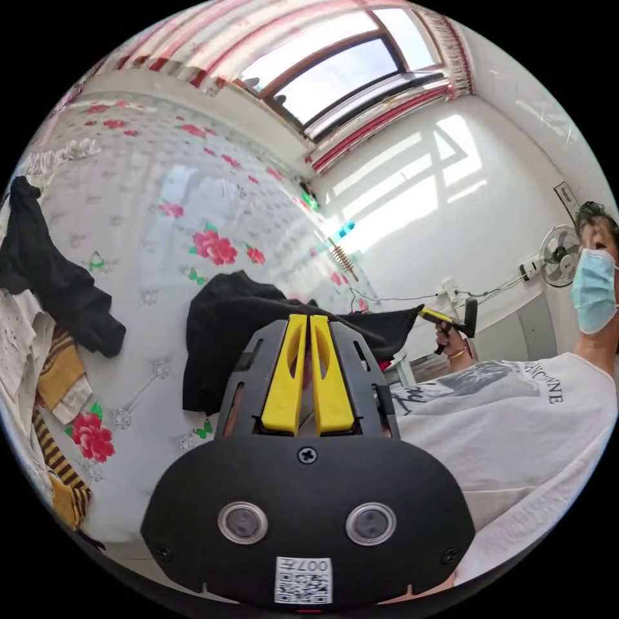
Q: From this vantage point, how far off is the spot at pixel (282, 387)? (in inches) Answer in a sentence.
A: The camera is separated from the spot at pixel (282, 387) by 2.9 inches.
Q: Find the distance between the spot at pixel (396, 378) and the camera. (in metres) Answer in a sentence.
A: From where the picture was taken, the spot at pixel (396, 378) is about 1.521 metres away.
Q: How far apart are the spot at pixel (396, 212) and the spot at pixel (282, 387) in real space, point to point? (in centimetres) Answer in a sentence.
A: The direct distance between the spot at pixel (396, 212) and the spot at pixel (282, 387) works out to 177.8 centimetres.
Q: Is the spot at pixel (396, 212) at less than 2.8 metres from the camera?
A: Yes.
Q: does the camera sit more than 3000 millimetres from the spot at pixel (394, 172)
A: No.
